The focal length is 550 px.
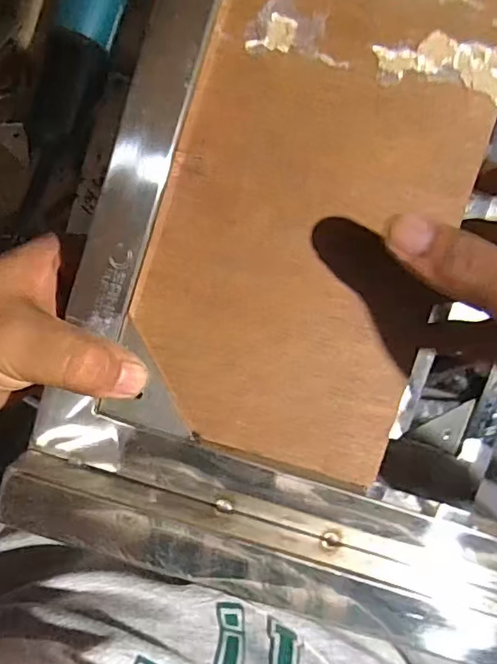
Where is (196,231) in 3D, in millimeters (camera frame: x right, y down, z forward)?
(-24, -45, 245)

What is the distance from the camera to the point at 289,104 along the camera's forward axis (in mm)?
240

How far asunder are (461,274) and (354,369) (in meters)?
0.07

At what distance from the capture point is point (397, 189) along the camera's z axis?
0.25 meters

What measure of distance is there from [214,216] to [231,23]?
0.08 metres

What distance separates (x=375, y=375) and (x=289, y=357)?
1.59 inches

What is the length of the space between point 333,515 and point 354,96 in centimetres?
19.0

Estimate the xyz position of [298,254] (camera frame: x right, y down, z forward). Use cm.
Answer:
(2.2, -3.5, 24.9)

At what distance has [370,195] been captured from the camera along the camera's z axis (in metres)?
0.25

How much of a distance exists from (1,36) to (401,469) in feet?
1.87

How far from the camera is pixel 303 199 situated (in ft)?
0.81

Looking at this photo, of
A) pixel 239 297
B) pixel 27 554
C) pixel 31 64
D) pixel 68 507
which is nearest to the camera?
pixel 68 507

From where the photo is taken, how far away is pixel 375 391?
0.26 metres

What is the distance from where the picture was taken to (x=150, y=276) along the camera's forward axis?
0.25m

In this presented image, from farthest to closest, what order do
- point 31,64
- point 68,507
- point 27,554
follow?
point 31,64 > point 27,554 > point 68,507

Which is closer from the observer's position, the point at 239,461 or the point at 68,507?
the point at 68,507

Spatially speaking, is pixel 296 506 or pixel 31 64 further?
pixel 31 64

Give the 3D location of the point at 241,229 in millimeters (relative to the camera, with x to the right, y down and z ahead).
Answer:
(-3, -46, 246)

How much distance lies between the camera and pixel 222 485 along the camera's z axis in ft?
0.83

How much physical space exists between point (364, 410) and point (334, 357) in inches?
1.13

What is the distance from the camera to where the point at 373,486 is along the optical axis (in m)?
0.26

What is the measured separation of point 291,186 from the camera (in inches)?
9.65

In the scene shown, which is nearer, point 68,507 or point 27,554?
point 68,507
